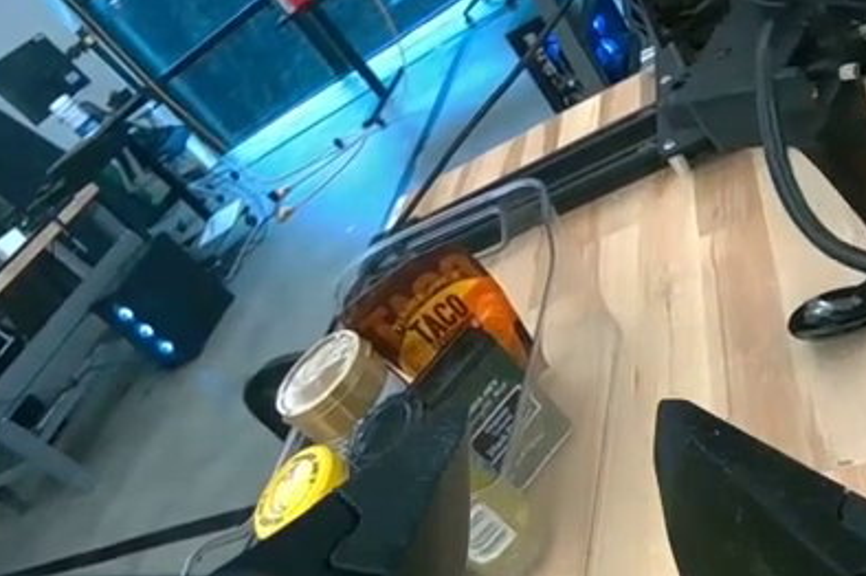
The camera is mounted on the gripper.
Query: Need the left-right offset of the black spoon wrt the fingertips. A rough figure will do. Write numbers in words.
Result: Fifteen centimetres to the right.
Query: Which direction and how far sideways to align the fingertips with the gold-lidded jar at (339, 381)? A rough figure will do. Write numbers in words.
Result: Ten centimetres to the left.
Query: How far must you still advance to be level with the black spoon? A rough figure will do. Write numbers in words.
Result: Twenty-two centimetres.
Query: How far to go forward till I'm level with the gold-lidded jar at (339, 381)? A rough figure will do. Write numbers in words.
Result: Twenty-four centimetres.
